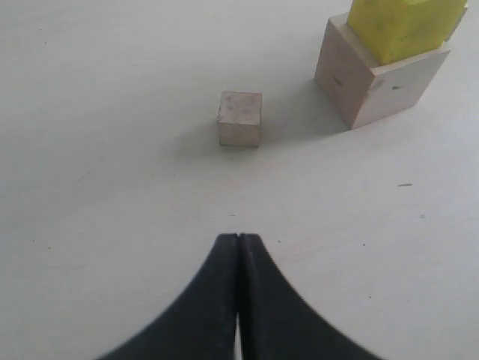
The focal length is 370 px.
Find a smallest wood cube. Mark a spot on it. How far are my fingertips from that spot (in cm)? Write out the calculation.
Where the fingertips would meet: pixel (243, 261), depth ≈ 12.0 cm
Smallest wood cube: pixel (241, 118), depth ≈ 34.3 cm
Forward = object depth − fingertip depth = 34.3 − 12.0 = 22.3 cm
Right of the fingertips ≈ 0.1 cm
Down from the fingertips ≈ -7.4 cm
Distance = √(forward² + right² + down²) = √(22.3² + 0.1² + (-7.4)²) = 23.5 cm
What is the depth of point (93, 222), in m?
0.34
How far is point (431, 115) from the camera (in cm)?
38.7
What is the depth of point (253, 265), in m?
0.09
